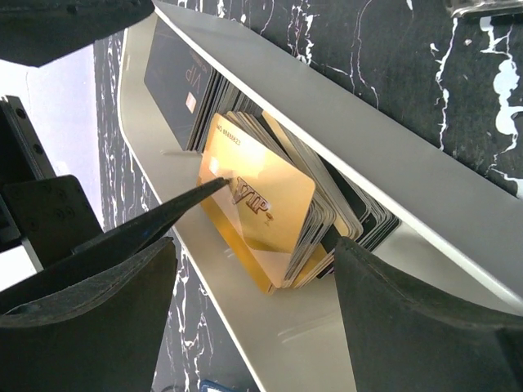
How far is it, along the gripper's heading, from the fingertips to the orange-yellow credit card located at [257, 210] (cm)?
Something like 2 cm.
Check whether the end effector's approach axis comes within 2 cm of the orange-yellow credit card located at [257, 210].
Yes.
